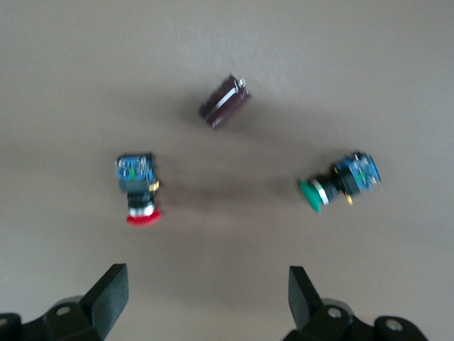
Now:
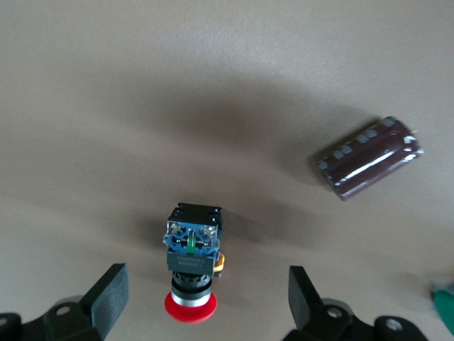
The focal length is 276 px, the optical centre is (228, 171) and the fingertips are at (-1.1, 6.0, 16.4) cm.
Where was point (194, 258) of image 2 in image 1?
[135, 181]
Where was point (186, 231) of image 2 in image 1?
[127, 165]
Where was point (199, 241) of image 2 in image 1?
[136, 169]
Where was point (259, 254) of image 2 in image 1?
[183, 178]
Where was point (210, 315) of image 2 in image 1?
[155, 219]
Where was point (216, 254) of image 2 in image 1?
[147, 176]
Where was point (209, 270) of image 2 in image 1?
[146, 187]
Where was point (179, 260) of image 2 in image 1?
[126, 184]
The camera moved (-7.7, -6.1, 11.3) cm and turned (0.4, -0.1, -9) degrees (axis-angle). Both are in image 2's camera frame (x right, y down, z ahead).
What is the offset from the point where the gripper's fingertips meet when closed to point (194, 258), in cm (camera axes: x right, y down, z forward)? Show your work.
Same point in image 1: (135, 181)
Lens distortion: small
Corrected for the turn = (135, 181) rotated by (-0.4, 0.1, 9) degrees = (135, 168)
Disparity in y = 168 − 258 = -90 px
Pixels from centre = 168 − 171 = -3 px
Depth = (focal length × move down − pixels from centre × move ahead) ÷ disparity = (276 × (-6.1) − (-3) × 11.3) ÷ (-90) = (-1683.6 − (-33.9)) ÷ (-90) = -1649.7 ÷ (-90) = 18.3 cm
Right of the camera = (x − centre x) × depth ÷ focal length = (194 − 228) × 18.3 ÷ 276 = -2.3 cm
Down from the camera = (y − centre y) × depth ÷ focal length = (258 − 171) × 18.3 ÷ 276 = 5.8 cm
From the fingertips = (right, down, depth) − fingertips = (-2.3, 5.8, 18.3) − (-1.1, 6.0, 16.4) = (-1.2, -0.2, 1.9) cm
Between the fingers? no
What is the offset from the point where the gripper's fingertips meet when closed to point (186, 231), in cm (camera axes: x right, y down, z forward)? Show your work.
Same point in image 1: (127, 165)
Lens distortion: small
Corrected for the turn = (127, 165) rotated by (-0.4, 0.1, 9) degrees = (130, 151)
Disparity in y = 151 − 231 = -80 px
Pixels from centre = 151 − 171 = -20 px
Depth = (focal length × move down − pixels from centre × move ahead) ÷ disparity = (276 × (-6.1) − (-20) × 11.3) ÷ (-80) = (-1683.6 − (-226)) ÷ (-80) = -1457.6 ÷ (-80) = 18.2 cm
Right of the camera = (x − centre x) × depth ÷ focal length = (186 − 228) × 18.2 ÷ 276 = -2.8 cm
Down from the camera = (y − centre y) × depth ÷ focal length = (231 − 171) × 18.2 ÷ 276 = 4.0 cm
From the fingertips = (right, down, depth) − fingertips = (-2.8, 4.0, 18.2) − (-1.1, 6.0, 16.4) = (-1.7, -2.0, 1.8) cm
Between the fingers? no
